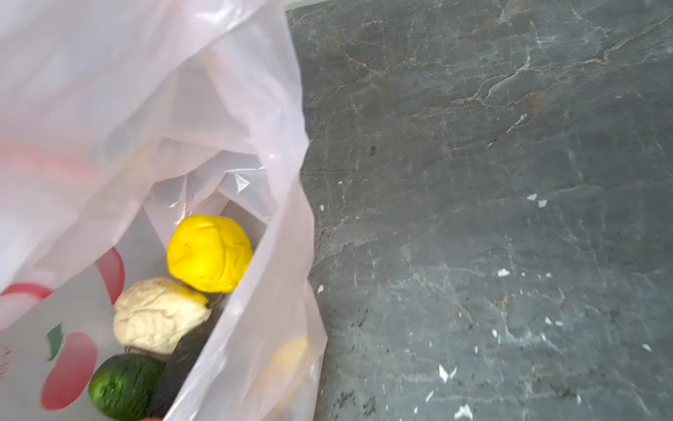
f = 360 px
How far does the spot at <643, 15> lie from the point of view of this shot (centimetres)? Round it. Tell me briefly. Roughly 28 cm.
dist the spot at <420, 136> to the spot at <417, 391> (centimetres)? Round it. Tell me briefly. I'd say 19 cm.
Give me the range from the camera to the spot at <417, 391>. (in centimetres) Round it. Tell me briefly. Maybe 25 cm.
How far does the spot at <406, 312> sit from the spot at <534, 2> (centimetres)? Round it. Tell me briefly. Just about 26 cm.
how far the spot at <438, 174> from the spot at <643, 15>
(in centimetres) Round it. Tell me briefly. About 17 cm apart.
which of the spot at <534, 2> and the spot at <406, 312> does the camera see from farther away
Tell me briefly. The spot at <534, 2>, by depth.
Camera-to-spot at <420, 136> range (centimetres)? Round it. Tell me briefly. It's about 32 cm away.
